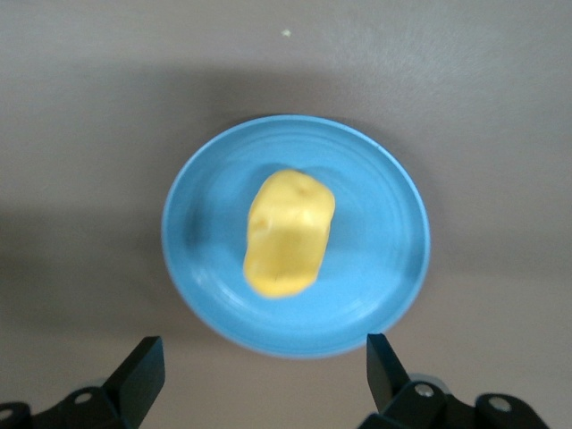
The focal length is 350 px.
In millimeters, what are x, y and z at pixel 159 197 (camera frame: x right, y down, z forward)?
(-106, -15, 284)

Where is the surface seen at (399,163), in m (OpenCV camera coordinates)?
(0.078, -0.037, 0.243)

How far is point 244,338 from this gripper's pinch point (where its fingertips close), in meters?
0.15

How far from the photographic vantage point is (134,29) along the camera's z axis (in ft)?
0.79

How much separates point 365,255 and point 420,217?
0.168 ft

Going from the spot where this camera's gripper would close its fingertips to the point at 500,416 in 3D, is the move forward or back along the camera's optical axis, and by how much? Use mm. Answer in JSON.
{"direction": "back", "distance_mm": 73}

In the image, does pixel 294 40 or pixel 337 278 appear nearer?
pixel 294 40

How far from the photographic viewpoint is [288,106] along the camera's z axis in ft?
0.82

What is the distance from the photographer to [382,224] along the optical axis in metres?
0.27

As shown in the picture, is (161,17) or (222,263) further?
(222,263)

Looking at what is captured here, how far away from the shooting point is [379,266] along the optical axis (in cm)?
27.6

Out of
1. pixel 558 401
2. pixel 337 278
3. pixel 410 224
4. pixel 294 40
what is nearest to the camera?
pixel 294 40

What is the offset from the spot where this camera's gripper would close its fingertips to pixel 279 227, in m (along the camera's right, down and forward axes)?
(0.005, -0.052, 0.066)

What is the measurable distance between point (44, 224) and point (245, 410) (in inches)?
10.36

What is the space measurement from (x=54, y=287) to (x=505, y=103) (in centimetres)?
40.9

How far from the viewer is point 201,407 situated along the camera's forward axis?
14.06 inches

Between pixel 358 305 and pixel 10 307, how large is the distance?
13.33 inches

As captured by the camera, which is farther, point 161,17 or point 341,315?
point 341,315

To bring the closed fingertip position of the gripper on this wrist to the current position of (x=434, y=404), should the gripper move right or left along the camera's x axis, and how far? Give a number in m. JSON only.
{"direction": "right", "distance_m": 0.053}

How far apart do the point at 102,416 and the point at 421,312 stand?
26.3cm

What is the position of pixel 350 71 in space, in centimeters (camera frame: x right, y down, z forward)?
(4.3, -9.9, 23.7)

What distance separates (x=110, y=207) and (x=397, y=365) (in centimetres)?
26.2

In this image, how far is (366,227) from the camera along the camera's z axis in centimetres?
27.0

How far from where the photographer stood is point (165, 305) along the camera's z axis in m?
0.32

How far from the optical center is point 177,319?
12.73 inches

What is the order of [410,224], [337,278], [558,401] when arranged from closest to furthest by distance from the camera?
[410,224] → [337,278] → [558,401]

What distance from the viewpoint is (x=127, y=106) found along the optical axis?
26.2cm
